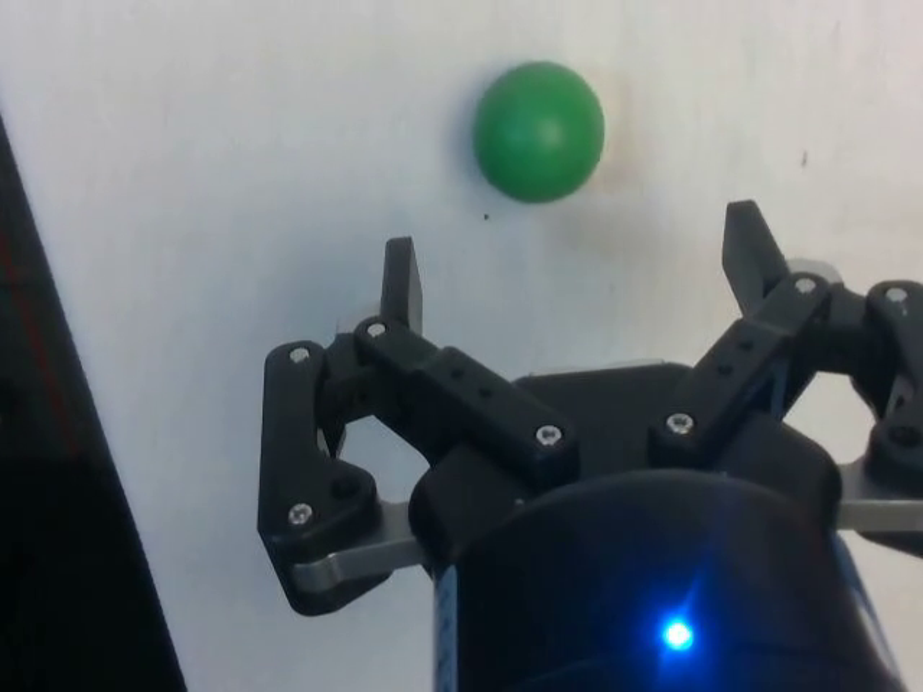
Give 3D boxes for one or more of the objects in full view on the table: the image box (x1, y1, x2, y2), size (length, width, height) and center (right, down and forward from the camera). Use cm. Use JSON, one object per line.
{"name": "green ball", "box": [473, 62, 604, 202], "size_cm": [4.0, 3.9, 4.4], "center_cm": [2.5, -7.3, 28.9]}

